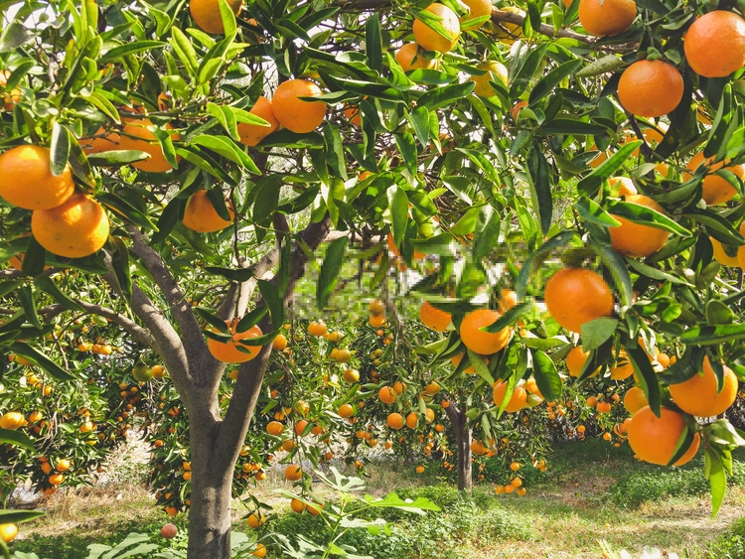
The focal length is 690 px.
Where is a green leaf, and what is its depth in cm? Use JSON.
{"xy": [726, 333], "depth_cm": 55.4}
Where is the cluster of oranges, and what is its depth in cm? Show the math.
Position in the image: (51, 202)
Edge pixels: (3, 153), (97, 249)
Size in the image = sqrt((97 - 3)^2 + (249 - 153)^2) = 134 px
True size: about 12.2 cm
Depth = focal length * true size / size in the image = 690 * 12.2 / 134 = 62.8 cm
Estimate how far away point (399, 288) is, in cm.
73.7
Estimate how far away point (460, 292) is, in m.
0.678
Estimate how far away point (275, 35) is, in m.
0.771
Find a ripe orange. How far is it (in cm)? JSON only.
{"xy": [31, 179], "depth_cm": 58.3}
